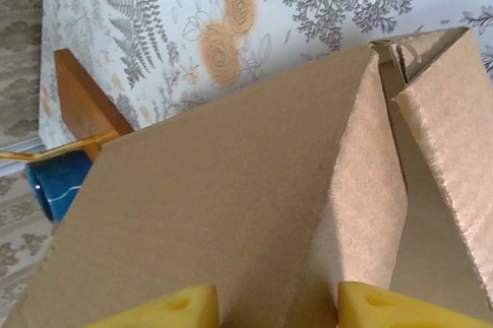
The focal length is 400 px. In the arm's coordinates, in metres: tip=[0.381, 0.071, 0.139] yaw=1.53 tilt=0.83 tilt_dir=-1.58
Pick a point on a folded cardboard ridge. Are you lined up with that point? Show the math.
Folded cardboard ridge: pixel (351, 213)
Spot straight below the gripper: (283, 297)
Offset right in the picture ≈ -0.002 m
Offset up in the picture ≈ 0.009 m
Picture right, in the arm's axes = (cos(yaw), sin(yaw)) = (cos(1.53), sin(1.53)) = (0.041, 0.999)
Picture up, in the arm's axes = (-sin(yaw), cos(yaw)) = (-0.999, 0.041)
Move = offset right × picture right + offset up × picture up = -0.002 × (0.041, 0.999) + 0.009 × (-0.999, 0.041) = (-0.009, -0.002) m
Target = tip + move = (0.381, 0.071) + (-0.009, -0.002) = (0.372, 0.069) m
Distance to move = √((-0.009)² + (-0.002)²) = 0.009 m
Lined up (within 0.02 m)? 0.009 < 0.02, so yes
